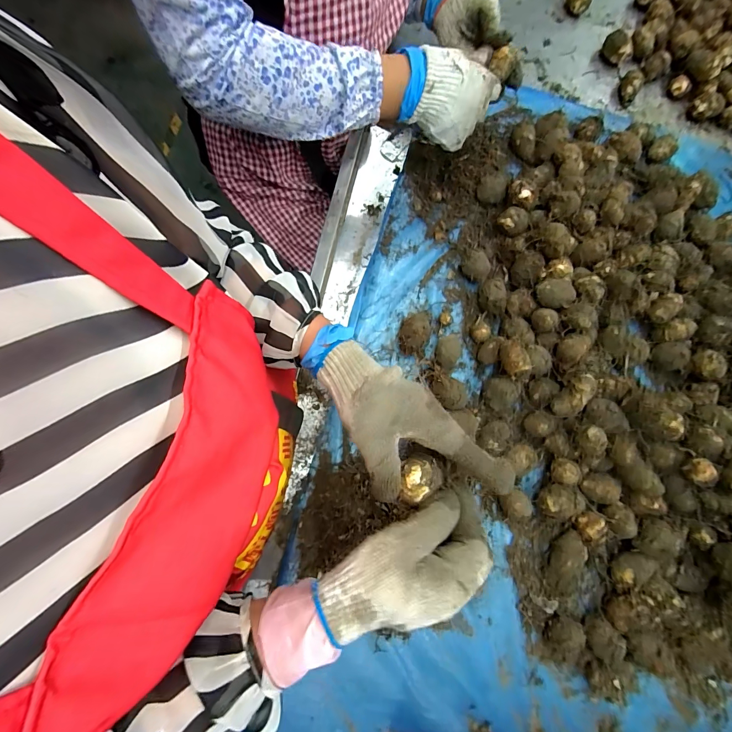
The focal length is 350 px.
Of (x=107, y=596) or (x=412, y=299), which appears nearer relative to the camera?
(x=107, y=596)

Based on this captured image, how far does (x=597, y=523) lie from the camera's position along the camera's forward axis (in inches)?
16.95

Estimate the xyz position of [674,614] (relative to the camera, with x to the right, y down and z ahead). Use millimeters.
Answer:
(376, 303, 424)

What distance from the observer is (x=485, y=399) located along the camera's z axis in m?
0.475

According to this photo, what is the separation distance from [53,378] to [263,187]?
0.487 meters

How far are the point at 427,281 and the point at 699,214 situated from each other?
454 mm

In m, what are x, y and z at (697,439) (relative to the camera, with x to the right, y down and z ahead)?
(0.398, 0.088, 0.418)

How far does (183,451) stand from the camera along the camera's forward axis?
0.187 meters

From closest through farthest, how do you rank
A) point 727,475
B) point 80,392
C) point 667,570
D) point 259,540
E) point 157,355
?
point 80,392
point 157,355
point 259,540
point 727,475
point 667,570

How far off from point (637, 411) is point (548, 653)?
0.320 m

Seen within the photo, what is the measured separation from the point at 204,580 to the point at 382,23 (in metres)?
0.608

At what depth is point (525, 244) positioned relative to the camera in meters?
0.498

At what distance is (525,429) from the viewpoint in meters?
0.476

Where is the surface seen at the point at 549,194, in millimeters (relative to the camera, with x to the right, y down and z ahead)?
(265, -246, 501)

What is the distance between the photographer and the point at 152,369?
0.189 m

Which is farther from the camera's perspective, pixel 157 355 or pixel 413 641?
pixel 413 641

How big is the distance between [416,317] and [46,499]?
406 mm

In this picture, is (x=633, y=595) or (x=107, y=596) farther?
(x=633, y=595)

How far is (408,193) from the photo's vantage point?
0.539m

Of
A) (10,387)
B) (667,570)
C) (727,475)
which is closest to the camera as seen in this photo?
(10,387)

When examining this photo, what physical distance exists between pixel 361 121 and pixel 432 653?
2.106 feet

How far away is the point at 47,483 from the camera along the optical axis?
0.489 ft

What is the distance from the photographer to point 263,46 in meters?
0.329
